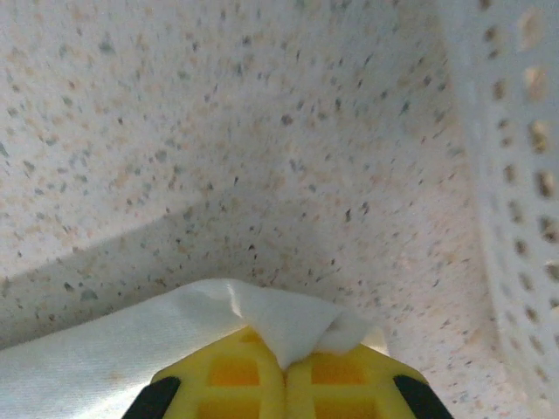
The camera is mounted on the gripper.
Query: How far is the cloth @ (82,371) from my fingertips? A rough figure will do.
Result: ~7 centimetres
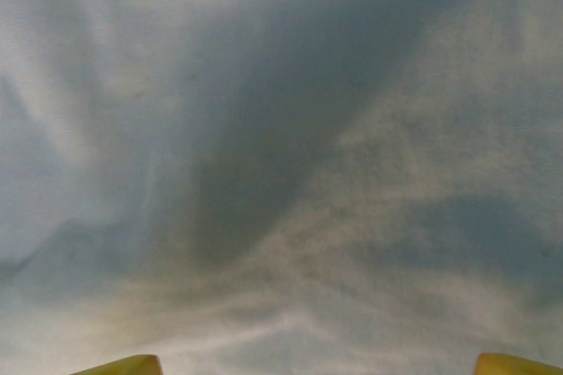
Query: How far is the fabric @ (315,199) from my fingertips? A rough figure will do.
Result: ~5 centimetres
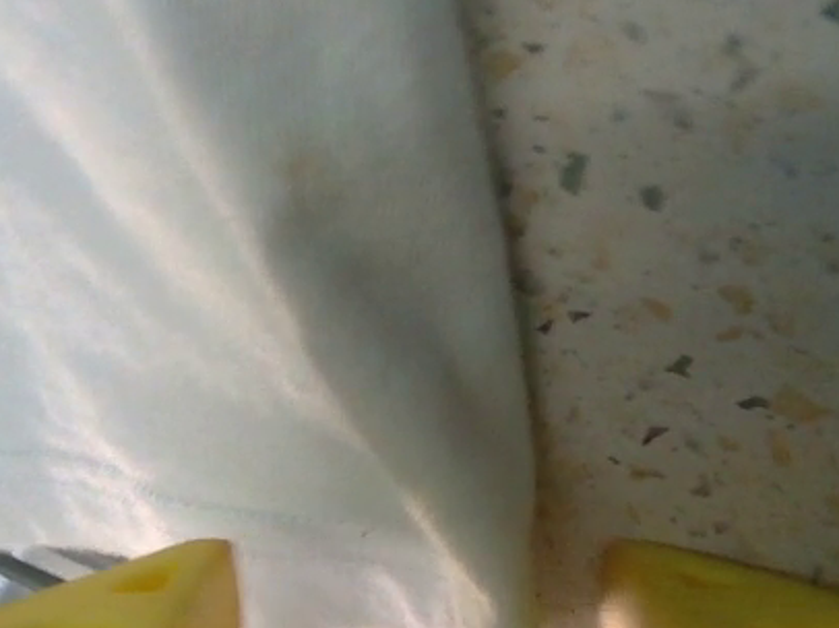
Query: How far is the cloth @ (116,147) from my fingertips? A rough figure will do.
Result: ~6 centimetres
